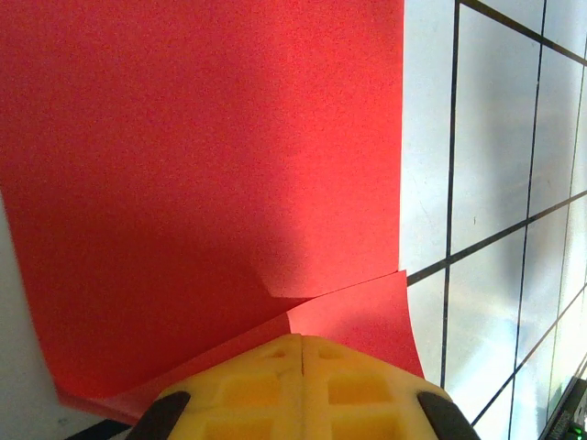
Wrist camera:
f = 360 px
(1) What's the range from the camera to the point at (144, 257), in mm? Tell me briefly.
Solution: The point at (144, 257) is at a depth of 67 millimeters.
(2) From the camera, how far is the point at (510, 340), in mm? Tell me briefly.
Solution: From the lens, the point at (510, 340) is about 219 millimeters away.
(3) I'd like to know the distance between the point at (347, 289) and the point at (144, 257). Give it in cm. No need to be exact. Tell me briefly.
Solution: Between the point at (347, 289) and the point at (144, 257), the distance is 6 centimeters.
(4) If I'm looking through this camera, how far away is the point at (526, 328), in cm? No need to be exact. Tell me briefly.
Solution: The z-distance from the camera to the point at (526, 328) is 24 centimeters.
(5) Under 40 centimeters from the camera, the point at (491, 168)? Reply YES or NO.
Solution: YES.
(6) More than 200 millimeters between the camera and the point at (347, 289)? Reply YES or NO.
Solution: NO.
